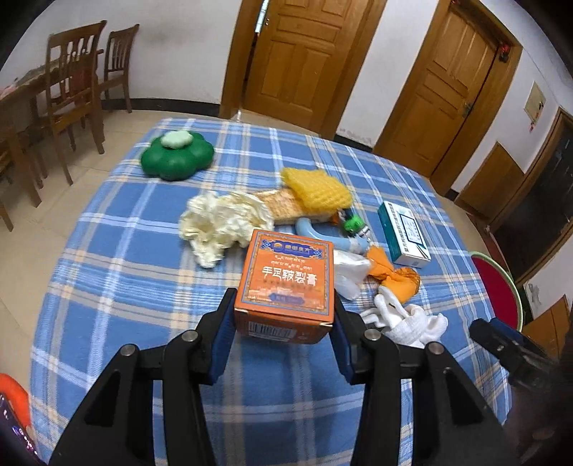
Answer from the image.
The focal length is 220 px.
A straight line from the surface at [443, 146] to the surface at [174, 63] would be 2633 mm long.
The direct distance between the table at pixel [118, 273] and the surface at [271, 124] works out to 1856 mm.
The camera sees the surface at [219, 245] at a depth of 165 mm.
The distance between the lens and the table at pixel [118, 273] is 141 mm.
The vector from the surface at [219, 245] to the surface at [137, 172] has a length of 162 mm.
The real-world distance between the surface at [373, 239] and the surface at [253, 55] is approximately 2025 mm.
